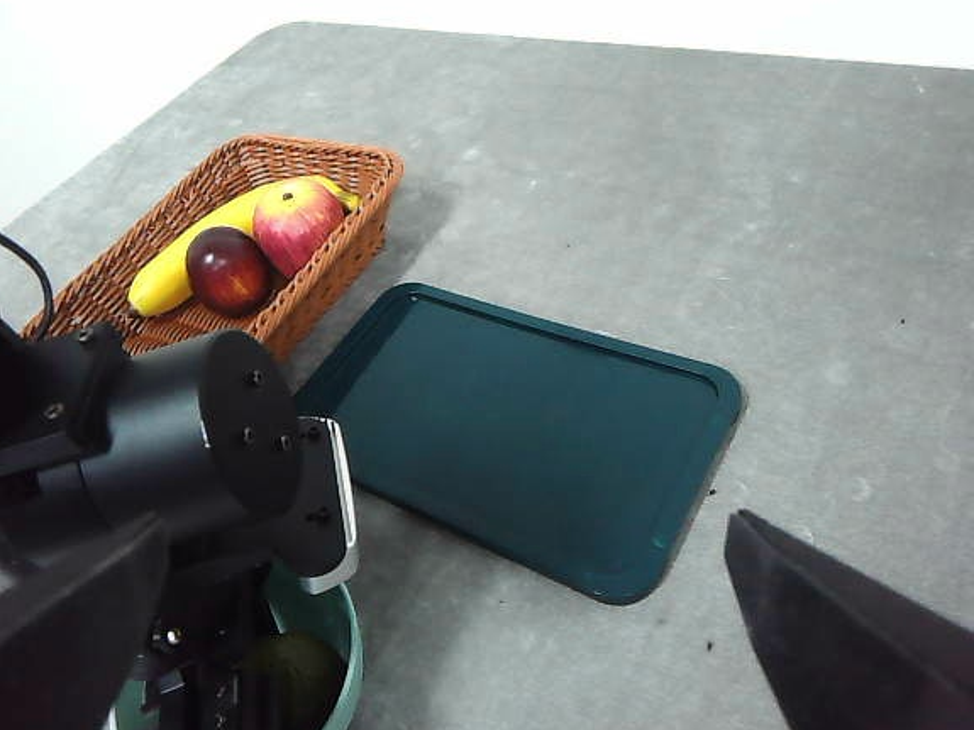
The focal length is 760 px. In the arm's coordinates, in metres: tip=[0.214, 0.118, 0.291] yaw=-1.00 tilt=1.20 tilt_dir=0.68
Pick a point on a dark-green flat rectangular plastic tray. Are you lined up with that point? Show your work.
Dark-green flat rectangular plastic tray: at (527, 431)
Spot straight below the gripper: below the picture
Gap right in the picture ≈ -0.017 m
Gap up in the picture ≈ 0.238 m
Picture right, in the arm's axes = (cos(yaw), sin(yaw)) = (cos(-1.00), sin(-1.00)) = (0.540, -0.841)
Picture up, in the arm's axes = (-sin(yaw), cos(yaw)) = (0.841, 0.540)
Move = gap right × picture right + gap up × picture up = -0.017 × (0.540, -0.841) + 0.238 × (0.841, 0.540) = (0.191, 0.143) m
New position = tip + move = (0.214, 0.118) + (0.191, 0.143) = (0.405, 0.261) m
Length of the move = √(0.191² + 0.143²) = 0.239 m
Lined up (within 0.02 m)? 0.239 ≥ 0.02, so no
